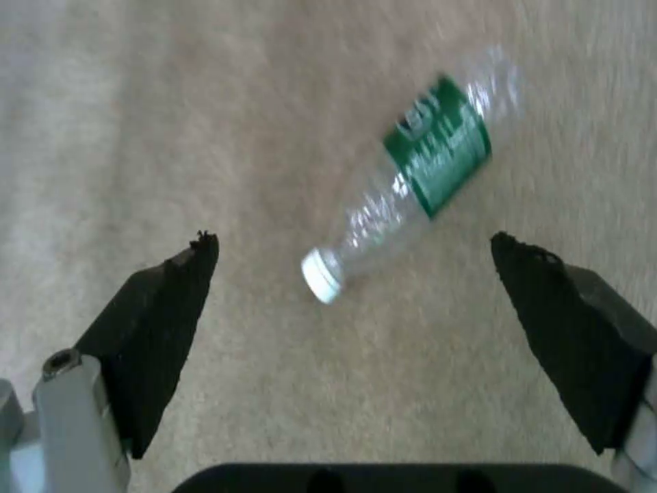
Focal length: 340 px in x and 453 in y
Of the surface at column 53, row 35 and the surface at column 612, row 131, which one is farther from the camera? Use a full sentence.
Given the surface at column 612, row 131 and the surface at column 53, row 35, the farther one from the lens is the surface at column 53, row 35.
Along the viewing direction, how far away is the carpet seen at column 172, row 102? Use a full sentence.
The image puts the carpet seen at column 172, row 102 at a depth of 35 centimeters.
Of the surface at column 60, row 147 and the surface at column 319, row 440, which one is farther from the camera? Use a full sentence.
Of the pair the surface at column 319, row 440 and the surface at column 60, row 147, the one farther out is the surface at column 60, row 147.
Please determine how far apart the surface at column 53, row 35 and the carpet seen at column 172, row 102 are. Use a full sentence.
Measured in 3D, the distance from the surface at column 53, row 35 to the carpet seen at column 172, row 102 is 19 centimeters.
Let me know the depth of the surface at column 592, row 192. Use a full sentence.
The depth of the surface at column 592, row 192 is 25 centimeters.
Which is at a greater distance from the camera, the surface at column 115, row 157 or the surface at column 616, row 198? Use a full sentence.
In this photo, of the surface at column 115, row 157 and the surface at column 616, row 198, the more distant one is the surface at column 115, row 157.
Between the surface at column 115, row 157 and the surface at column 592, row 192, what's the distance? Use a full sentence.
The distance from the surface at column 115, row 157 to the surface at column 592, row 192 is 45 centimeters.
